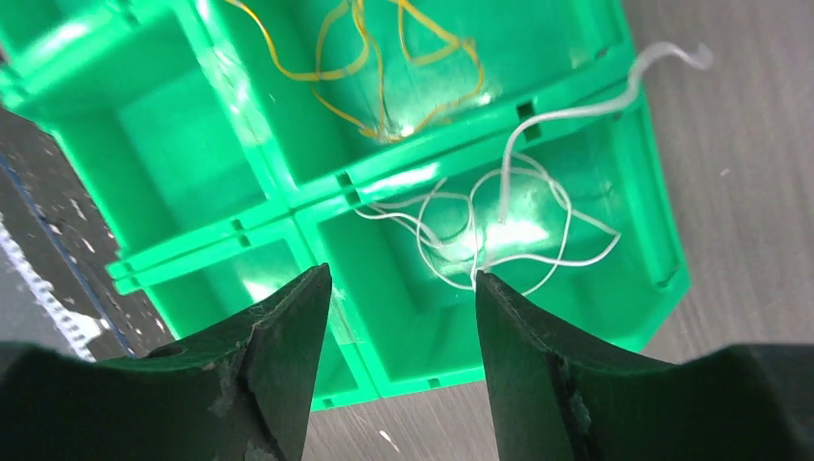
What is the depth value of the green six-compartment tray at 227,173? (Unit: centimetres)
30.3cm.
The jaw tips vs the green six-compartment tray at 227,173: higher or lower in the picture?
Lower.
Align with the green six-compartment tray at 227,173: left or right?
Left.
